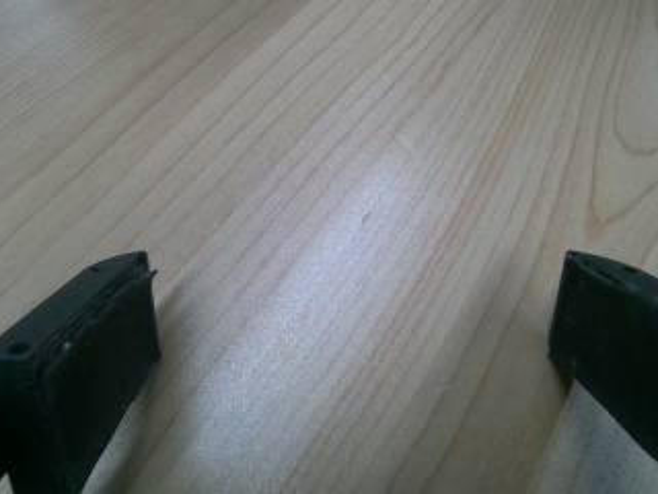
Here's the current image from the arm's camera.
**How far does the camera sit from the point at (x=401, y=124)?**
13.3 centimetres

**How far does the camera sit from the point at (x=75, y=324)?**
6.3 centimetres

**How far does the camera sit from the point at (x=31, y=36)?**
14.7 centimetres

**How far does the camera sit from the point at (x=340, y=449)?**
9.4 centimetres

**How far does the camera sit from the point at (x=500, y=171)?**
12.6 centimetres

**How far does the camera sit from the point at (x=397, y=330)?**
10.6 centimetres

